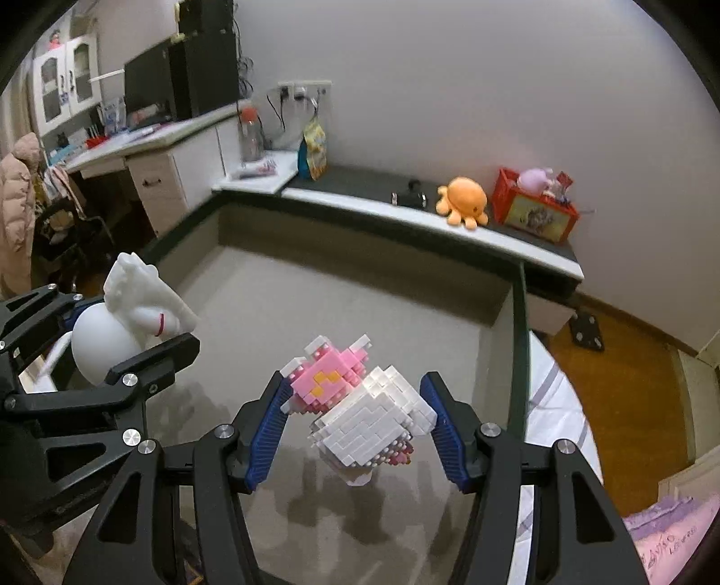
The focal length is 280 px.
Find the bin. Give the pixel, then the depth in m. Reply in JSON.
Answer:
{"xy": [520, 342], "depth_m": 0.148}

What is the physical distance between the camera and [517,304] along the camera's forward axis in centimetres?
17.1

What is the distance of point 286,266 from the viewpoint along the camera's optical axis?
0.242 meters

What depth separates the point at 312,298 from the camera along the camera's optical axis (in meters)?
0.222

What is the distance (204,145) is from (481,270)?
1066 millimetres

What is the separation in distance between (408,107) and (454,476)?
3.836ft

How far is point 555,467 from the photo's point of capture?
52 millimetres

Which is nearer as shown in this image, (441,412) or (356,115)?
(441,412)

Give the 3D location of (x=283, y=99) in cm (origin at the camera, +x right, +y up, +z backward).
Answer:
(-30.6, 90.0, -92.2)

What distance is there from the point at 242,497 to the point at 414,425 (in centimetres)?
11.6

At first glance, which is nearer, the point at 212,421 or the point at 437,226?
the point at 212,421

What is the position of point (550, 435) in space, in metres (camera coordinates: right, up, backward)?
(0.144, -0.094, -0.150)

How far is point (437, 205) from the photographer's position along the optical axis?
886 millimetres

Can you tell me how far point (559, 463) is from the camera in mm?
53

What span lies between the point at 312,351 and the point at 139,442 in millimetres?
71

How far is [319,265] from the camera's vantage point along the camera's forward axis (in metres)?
0.242

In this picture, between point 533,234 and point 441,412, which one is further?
point 533,234

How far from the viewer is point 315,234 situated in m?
0.233

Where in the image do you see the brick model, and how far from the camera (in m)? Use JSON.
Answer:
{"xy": [360, 405], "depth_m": 0.086}
